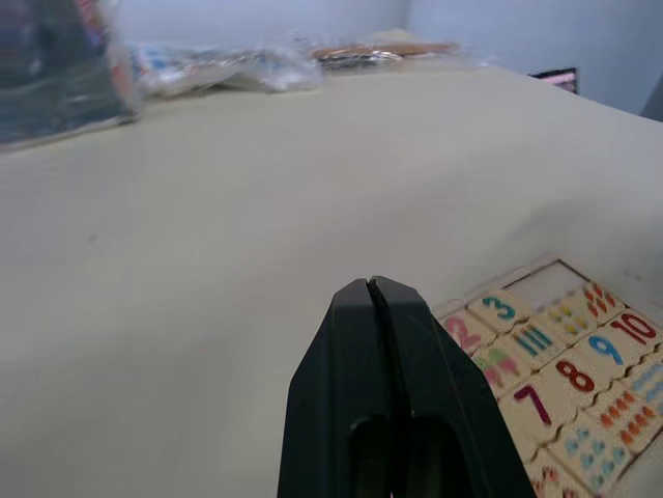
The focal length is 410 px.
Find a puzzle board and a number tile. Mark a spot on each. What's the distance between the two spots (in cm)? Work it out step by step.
Puzzle board: at (567, 355), depth ≈ 23.6 cm
Number tile: at (585, 448), depth ≈ 19.4 cm
Offset in the image plane ≈ 3.7 cm
Depth offset = 23.6 − 19.4 = 4.2 cm
Distance = √(offset in the image plane² + depth offset²) = √(3.7² + 4.2²) = 5.6 cm
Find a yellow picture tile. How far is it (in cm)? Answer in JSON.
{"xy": [498, 308], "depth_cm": 25.7}
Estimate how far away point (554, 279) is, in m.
0.291
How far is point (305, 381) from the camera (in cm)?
6.5
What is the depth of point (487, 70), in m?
0.719
